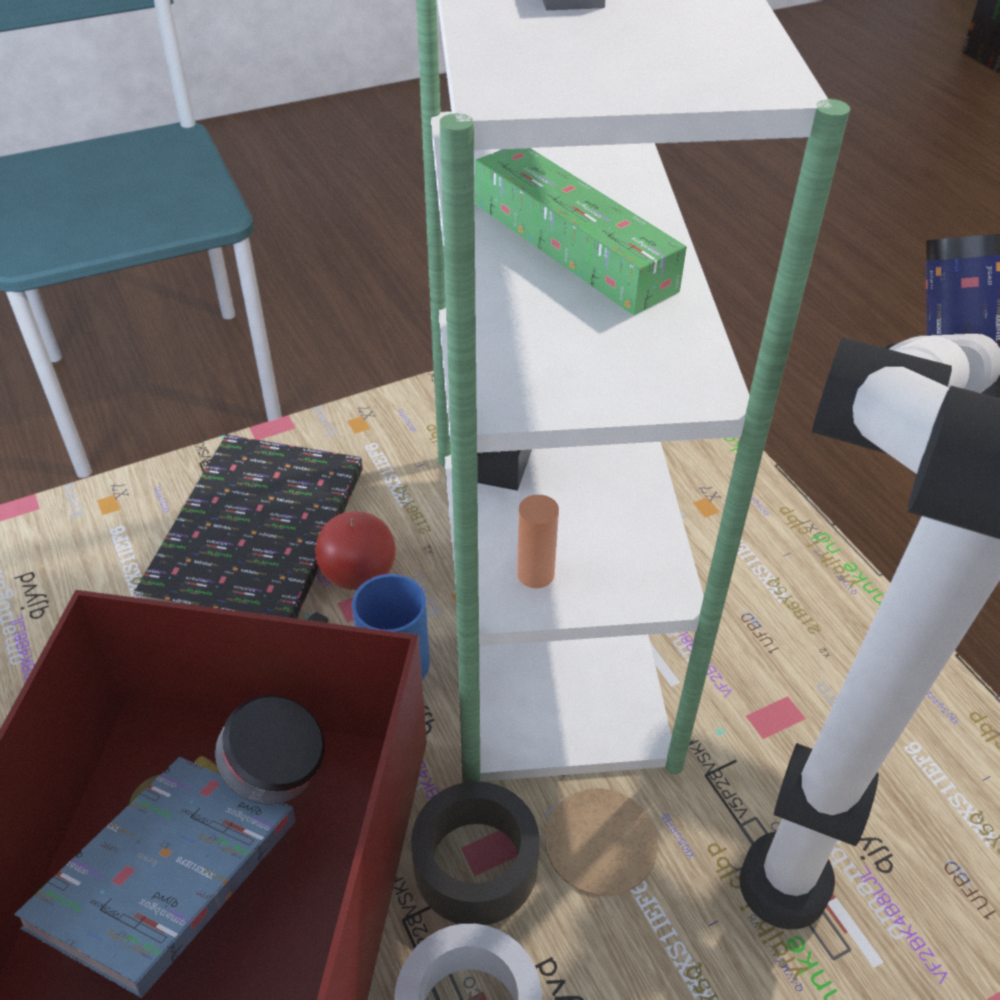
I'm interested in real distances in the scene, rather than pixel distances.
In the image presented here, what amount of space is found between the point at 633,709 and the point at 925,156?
2.466 meters

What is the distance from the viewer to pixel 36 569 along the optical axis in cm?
117.3

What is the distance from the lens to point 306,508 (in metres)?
1.210

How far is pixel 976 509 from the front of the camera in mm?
446

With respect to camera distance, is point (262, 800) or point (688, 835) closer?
point (262, 800)

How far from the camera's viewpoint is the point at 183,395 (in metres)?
2.276

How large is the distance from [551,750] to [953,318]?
50.6 centimetres

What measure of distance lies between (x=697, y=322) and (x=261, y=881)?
23.21 inches

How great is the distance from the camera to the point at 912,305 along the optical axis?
2509 mm

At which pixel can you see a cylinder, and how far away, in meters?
[537, 540], 0.830 meters

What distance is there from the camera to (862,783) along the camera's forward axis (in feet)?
2.412

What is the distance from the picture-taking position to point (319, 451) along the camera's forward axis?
127.3 centimetres

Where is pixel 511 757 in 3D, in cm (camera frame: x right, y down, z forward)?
(1.1, 23.6, 100.3)

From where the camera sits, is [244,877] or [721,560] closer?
[721,560]

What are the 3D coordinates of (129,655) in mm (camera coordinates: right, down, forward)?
(-336, 141, 992)

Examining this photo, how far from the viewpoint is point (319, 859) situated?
94.8cm

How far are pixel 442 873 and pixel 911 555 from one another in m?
0.524

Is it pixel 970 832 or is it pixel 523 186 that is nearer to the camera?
pixel 523 186
